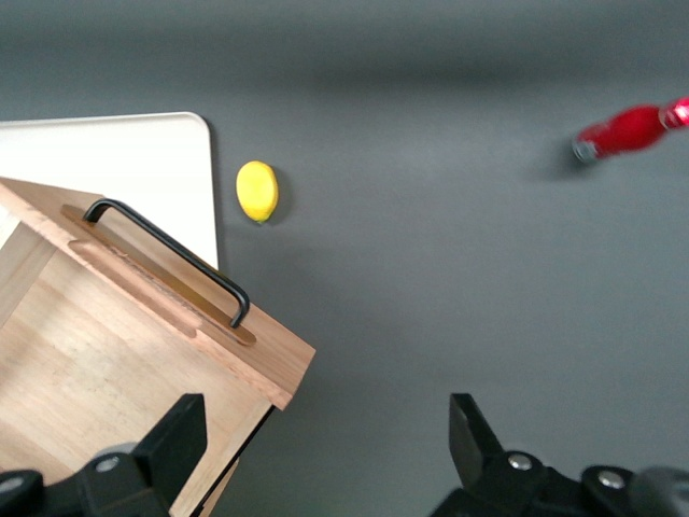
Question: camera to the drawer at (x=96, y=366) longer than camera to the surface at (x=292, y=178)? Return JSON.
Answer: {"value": false}

